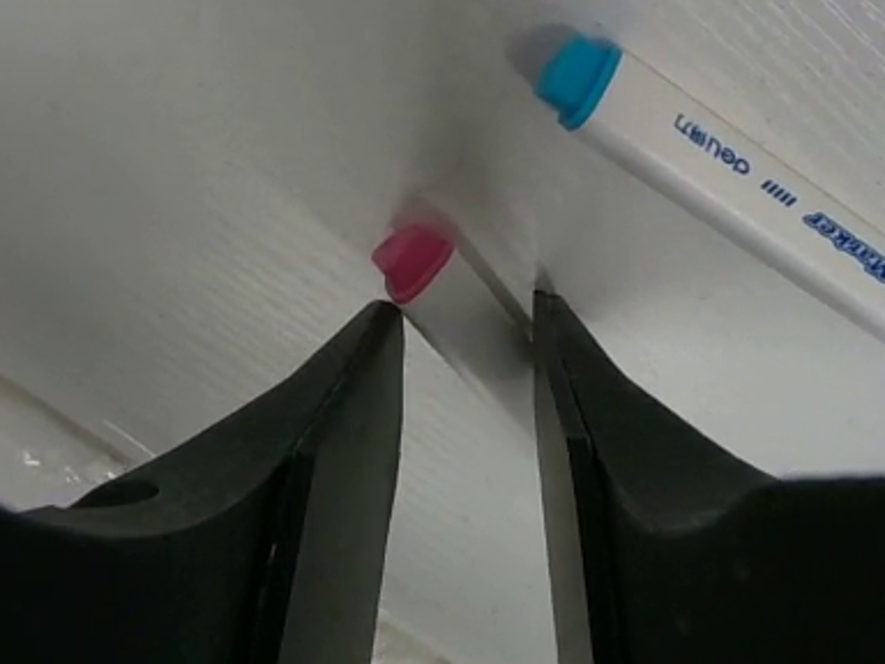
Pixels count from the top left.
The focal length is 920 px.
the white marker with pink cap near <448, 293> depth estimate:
0.15 m.
